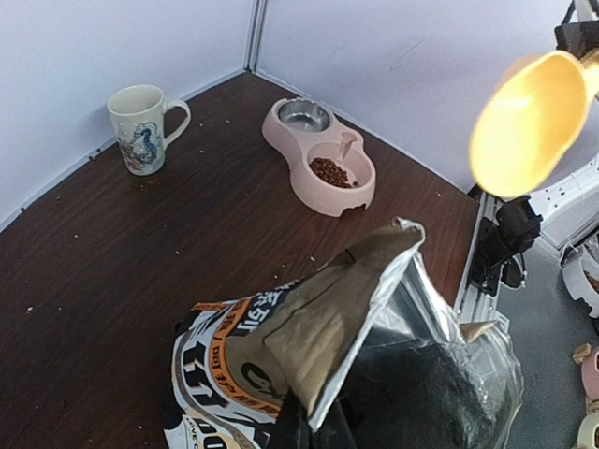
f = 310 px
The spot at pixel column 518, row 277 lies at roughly 563 mm from the camera.
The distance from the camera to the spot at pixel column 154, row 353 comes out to 351 mm.
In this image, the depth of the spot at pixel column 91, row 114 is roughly 473 mm.
